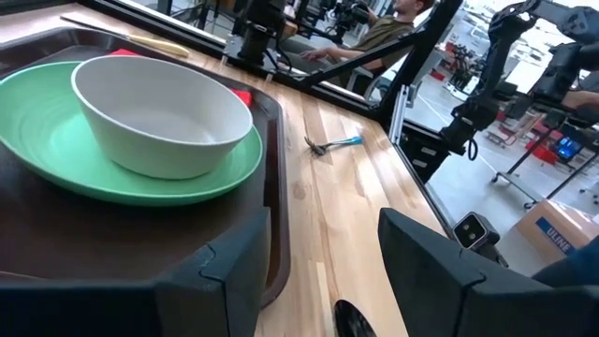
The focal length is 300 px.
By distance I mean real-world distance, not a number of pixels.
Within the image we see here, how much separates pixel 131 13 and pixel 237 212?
2.084ft

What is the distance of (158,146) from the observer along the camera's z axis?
0.262 metres

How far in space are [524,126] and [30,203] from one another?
19.913 feet

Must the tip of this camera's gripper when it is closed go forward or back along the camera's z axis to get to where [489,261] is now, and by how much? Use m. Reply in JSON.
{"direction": "back", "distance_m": 0.043}

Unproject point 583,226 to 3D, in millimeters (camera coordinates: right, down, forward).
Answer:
(2593, 502, 2757)

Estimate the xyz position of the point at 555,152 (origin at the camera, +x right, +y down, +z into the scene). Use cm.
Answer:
(394.2, -30.0, 465.0)

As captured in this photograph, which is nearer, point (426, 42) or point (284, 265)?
point (284, 265)

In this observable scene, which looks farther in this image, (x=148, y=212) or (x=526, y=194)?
(x=526, y=194)

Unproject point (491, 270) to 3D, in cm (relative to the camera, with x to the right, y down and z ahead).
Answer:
(4.0, 2.1, 6.3)

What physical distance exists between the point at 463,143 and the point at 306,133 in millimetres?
575

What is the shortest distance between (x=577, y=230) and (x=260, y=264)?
3571 mm

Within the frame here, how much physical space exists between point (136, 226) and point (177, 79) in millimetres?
196

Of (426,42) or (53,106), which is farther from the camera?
(426,42)

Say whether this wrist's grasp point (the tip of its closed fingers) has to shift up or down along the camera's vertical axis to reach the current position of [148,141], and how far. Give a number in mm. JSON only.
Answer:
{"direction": "up", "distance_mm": 44}

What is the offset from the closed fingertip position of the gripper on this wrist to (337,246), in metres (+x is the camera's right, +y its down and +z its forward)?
(0.031, 0.067, 0.240)

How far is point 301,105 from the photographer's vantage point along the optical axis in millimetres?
699

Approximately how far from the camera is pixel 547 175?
189.02 inches

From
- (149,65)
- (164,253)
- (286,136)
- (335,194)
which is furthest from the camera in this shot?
(286,136)

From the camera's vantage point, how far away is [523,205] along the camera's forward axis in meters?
3.833

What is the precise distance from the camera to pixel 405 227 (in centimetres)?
8.7

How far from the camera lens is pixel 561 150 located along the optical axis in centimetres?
460.2

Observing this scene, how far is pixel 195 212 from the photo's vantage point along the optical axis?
0.996 ft

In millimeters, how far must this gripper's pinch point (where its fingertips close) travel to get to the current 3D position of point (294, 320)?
179

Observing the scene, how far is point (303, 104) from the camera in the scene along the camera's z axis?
0.712 metres

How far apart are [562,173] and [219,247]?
20.714 feet

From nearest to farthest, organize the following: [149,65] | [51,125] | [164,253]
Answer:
1. [164,253]
2. [51,125]
3. [149,65]

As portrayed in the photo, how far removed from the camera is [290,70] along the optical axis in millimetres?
797
